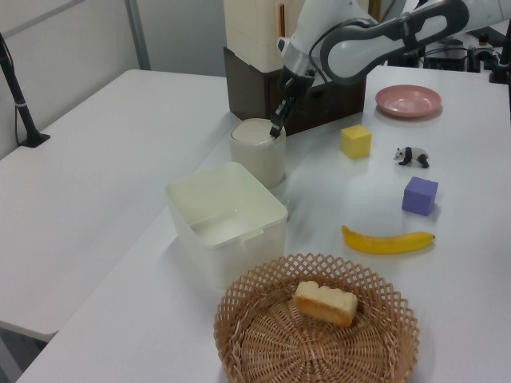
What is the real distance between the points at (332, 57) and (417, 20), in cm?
15.4
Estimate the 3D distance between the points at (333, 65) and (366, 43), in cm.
6.9
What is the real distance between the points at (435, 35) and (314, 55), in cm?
24.4
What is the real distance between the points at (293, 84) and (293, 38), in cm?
9.4
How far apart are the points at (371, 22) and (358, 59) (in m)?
0.121
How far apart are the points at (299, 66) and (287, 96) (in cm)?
7.6
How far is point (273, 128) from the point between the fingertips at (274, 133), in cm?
2.4
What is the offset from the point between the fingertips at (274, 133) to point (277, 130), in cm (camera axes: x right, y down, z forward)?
0.7, -0.5, -2.5
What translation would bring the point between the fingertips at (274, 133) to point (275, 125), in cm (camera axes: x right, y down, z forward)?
0.3, -1.5, -2.8
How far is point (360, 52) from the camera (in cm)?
86.6
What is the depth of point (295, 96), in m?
1.057
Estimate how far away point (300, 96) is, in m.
1.061
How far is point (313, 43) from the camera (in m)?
0.975
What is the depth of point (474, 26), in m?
0.841
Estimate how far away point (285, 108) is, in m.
1.077
